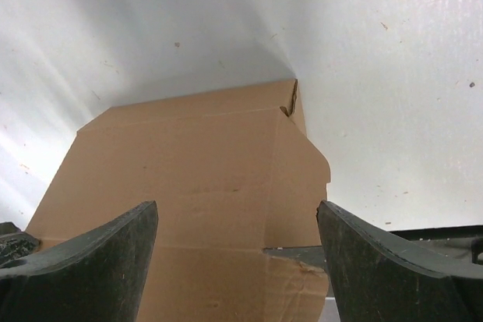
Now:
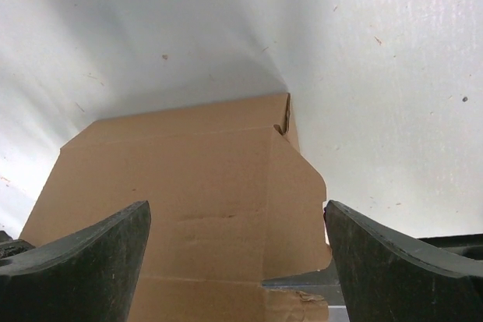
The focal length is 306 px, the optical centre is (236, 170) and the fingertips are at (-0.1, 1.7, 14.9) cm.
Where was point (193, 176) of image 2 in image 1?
[202, 155]
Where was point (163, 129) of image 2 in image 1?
[175, 113]
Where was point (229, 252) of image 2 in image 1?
[234, 223]
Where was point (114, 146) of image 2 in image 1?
[128, 129]
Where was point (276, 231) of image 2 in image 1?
[278, 204]
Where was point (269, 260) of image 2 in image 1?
[271, 231]
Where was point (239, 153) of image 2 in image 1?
[246, 133]
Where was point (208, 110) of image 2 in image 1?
[218, 96]
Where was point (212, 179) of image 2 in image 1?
[220, 157]
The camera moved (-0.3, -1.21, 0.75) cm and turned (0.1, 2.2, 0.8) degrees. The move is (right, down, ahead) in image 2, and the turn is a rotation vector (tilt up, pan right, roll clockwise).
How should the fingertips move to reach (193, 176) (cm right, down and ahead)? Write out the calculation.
Same point in image 1: (202, 155)
Lens distortion: small
Without the rotation = (202, 155) rotated by (-0.1, -2.2, -0.8) degrees = (190, 156)
Shift in y = 156 - 176 = -20 px
Pixels from centre = 156 - 170 = -14 px
Depth = (focal length × move down - pixels from centre × move ahead) / shift = (306 × (-1.21) - (-14) × 0.75) / (-20) = (-370.26 - (-10.5)) / (-20) = -359.76 / (-20) = 18.0 cm
Right of the camera = (x - centre x) × depth / focal length = (193 - 236) × 18.0 / 306 = -2.5 cm
Down from the camera = (y - centre y) × depth / focal length = (176 - 170) × 18.0 / 306 = 0.4 cm
Offset = (right, down, depth) - fingertips = (-2.5, 0.4, 18.0) - (-0.1, 1.7, 14.9) = (-2.4, -1.3, 3.1) cm
Between the fingers? no
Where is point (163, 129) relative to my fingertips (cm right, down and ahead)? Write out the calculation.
Same point in image 1: (175, 113)
Lens distortion: small
Without the rotation = (175, 113) rotated by (-0.1, -2.2, -0.8) degrees = (162, 114)
Shift in y = 114 - 129 = -15 px
Pixels from centre = 114 - 170 = -56 px
Depth = (focal length × move down - pixels from centre × move ahead) / shift = (306 × (-1.21) - (-56) × 0.75) / (-15) = (-370.26 - (-42)) / (-15) = -328.26 / (-15) = 21.9 cm
Right of the camera = (x - centre x) × depth / focal length = (163 - 236) × 21.9 / 306 = -5.2 cm
Down from the camera = (y - centre y) × depth / focal length = (129 - 170) × 21.9 / 306 = -2.9 cm
Offset = (right, down, depth) - fingertips = (-5.2, -2.9, 21.9) - (-0.1, 1.7, 14.9) = (-5.1, -4.6, 7.0) cm
Between the fingers? no
